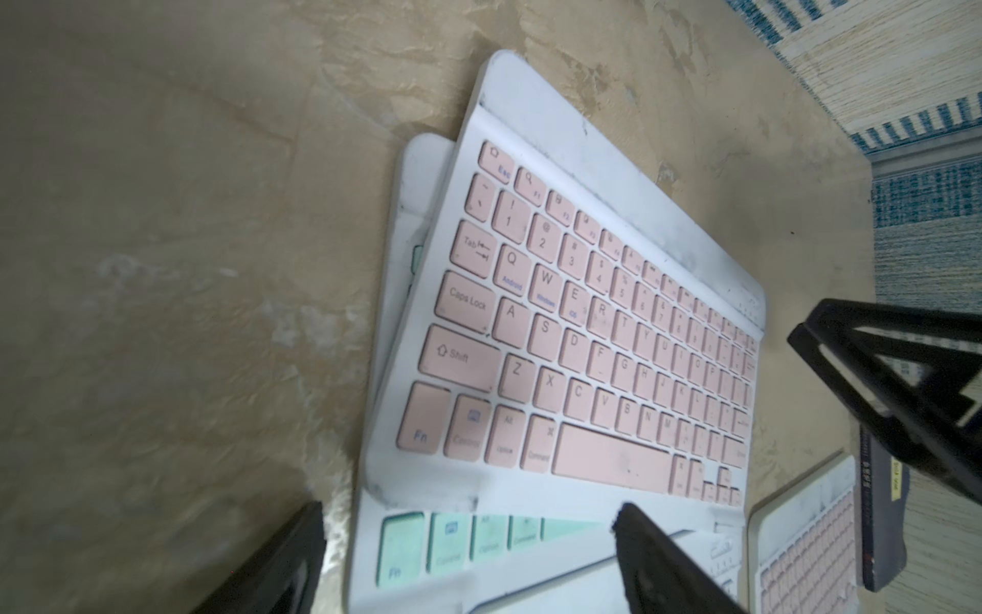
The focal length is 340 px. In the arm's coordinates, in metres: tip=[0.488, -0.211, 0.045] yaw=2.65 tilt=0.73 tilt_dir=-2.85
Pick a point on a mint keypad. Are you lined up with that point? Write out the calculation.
Mint keypad: pixel (452, 541)
Where the gripper would land if lowered straight down: (455, 474)
Gap right in the image ≈ 0.002 m
Gap up in the image ≈ -0.024 m
Image right, in the arm's axes = (cos(yaw), sin(yaw)) = (cos(2.65), sin(2.65)) = (-0.882, 0.472)
Image up, in the arm's axes = (-sin(yaw), cos(yaw)) = (-0.472, -0.882)
Move = gap right × image right + gap up × image up = 0.002 × (-0.882, 0.472) + (-0.024) × (-0.472, -0.882) = (0.010, 0.022) m
Goal = tip + move = (0.488, -0.211) + (0.010, 0.022) = (0.498, -0.189) m
Distance to move = √(0.010² + 0.022²) = 0.024 m
Lined up (within 0.02 m)? 0.024 ≥ 0.02, so no
